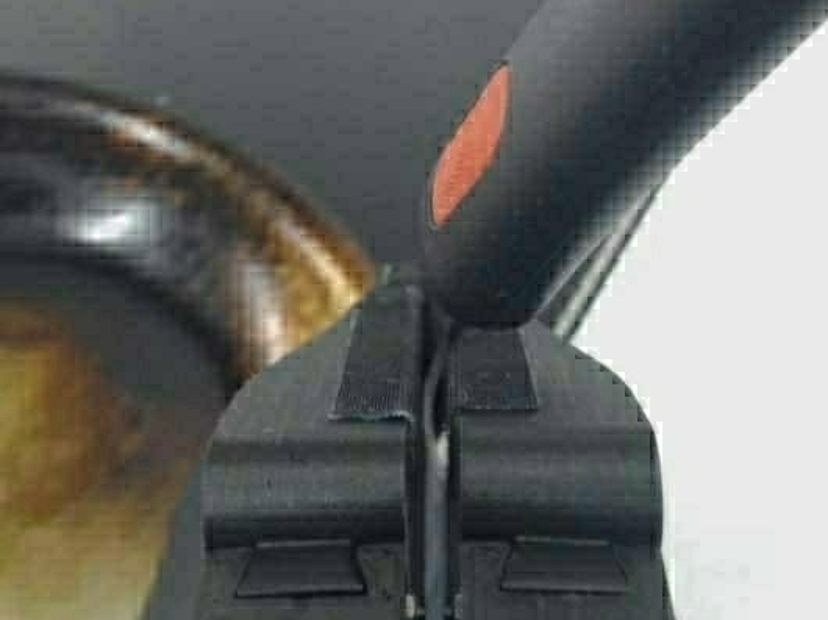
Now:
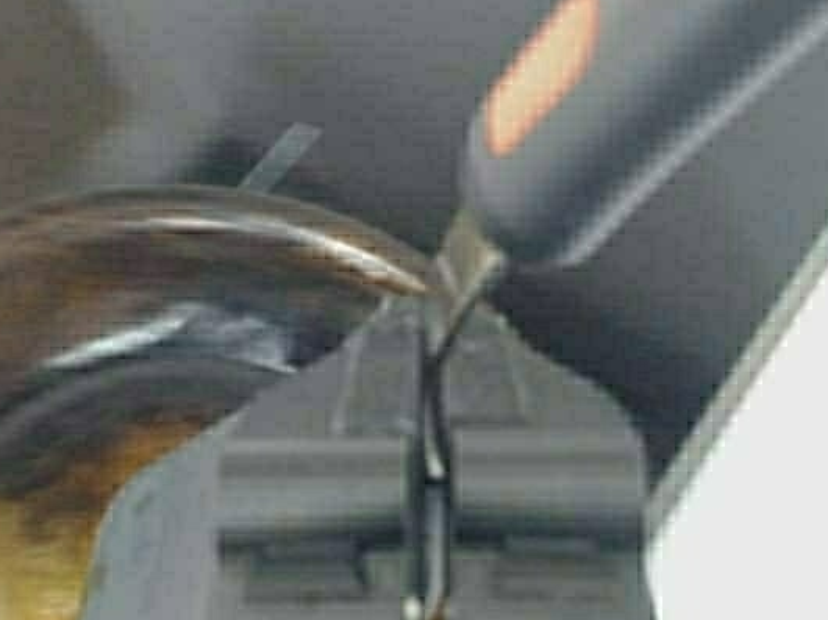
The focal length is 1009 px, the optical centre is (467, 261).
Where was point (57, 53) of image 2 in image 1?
out of view
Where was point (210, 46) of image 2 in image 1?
[75, 20]
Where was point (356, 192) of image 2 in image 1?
[222, 125]
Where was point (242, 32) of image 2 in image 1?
[108, 10]
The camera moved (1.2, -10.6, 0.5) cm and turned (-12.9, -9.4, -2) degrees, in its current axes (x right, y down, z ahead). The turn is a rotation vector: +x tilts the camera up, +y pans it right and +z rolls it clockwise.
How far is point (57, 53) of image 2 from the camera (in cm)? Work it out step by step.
In image 1: out of view, so can't triangulate
Depth ~ 38.4 cm
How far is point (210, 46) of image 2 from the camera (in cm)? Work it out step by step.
In image 1: (75, 20)
Lens distortion: small
Without the rotation = (75, 20) rotated by (12.9, 9.4, 2) degrees = (245, -231)
Parallax in y = -231 - 46 = -277 px
Pixels from centre = -231 - 261 = -492 px
Depth = (focal length * move down - pixels from centre * move ahead) / parallax = (1009 * (-10.6) - (-492) * 0.5) / (-277) = (-10695.4 - (-246)) / (-277) = -10449.4 / (-277) = 37.7 cm
